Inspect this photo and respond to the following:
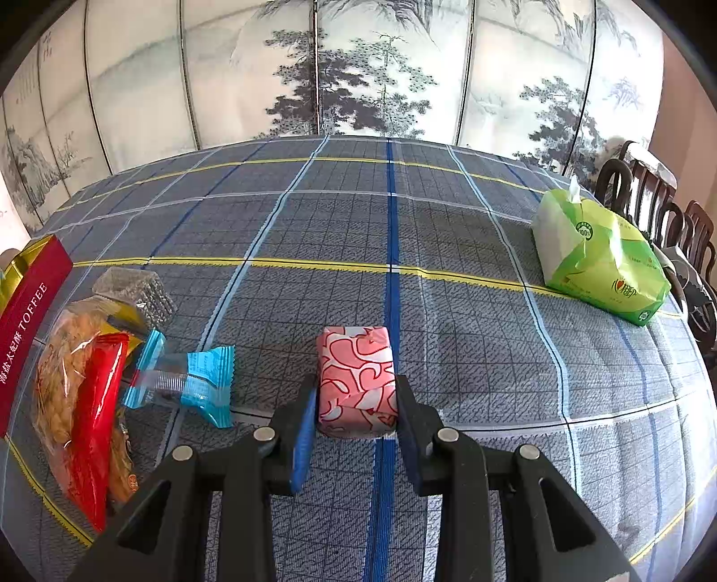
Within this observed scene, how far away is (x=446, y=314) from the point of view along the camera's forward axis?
0.516 feet

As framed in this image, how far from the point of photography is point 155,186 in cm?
31.2

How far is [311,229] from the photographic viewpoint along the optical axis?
21.1 cm

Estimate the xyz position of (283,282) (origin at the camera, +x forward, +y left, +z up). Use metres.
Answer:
(0.174, 0.045, 0.018)

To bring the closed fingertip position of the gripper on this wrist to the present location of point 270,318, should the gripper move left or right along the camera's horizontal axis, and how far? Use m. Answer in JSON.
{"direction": "left", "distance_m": 0.049}

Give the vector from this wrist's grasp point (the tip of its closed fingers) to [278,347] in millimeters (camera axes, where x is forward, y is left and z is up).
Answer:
(13, 41, 17)

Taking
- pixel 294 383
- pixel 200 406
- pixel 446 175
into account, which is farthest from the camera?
pixel 446 175

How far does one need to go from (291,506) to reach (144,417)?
93 millimetres

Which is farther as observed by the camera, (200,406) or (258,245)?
(258,245)

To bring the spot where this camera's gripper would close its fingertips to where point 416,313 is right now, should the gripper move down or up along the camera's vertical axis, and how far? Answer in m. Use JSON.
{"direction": "up", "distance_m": 0.034}

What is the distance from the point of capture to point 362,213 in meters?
0.229

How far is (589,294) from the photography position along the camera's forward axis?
0.514ft

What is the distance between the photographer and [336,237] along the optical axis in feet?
0.673

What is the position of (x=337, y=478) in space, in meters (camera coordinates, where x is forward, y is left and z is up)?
(0.099, 0.007, -0.070)

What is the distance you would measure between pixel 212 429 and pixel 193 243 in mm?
164

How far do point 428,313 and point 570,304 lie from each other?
125 mm

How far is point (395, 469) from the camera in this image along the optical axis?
10.2 centimetres

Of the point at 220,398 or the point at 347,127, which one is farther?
the point at 347,127

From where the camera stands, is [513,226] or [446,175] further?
[446,175]

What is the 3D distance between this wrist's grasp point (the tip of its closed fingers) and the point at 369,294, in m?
0.060

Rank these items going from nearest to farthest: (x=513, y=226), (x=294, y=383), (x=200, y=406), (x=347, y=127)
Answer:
1. (x=200, y=406)
2. (x=294, y=383)
3. (x=513, y=226)
4. (x=347, y=127)

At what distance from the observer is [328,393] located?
0.103 meters

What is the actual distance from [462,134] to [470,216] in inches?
32.18

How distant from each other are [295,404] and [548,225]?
22.8cm

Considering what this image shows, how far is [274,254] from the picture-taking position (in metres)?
0.192

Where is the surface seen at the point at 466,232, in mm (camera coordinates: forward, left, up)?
(217, -97, 67)

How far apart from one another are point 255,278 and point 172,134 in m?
1.072
